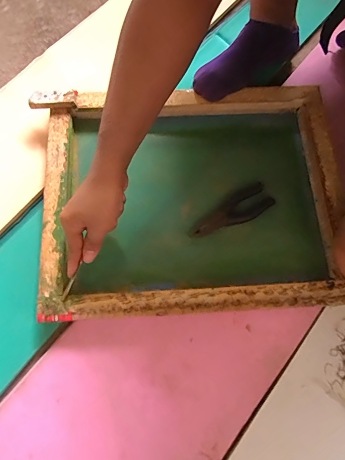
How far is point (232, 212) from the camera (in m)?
0.545
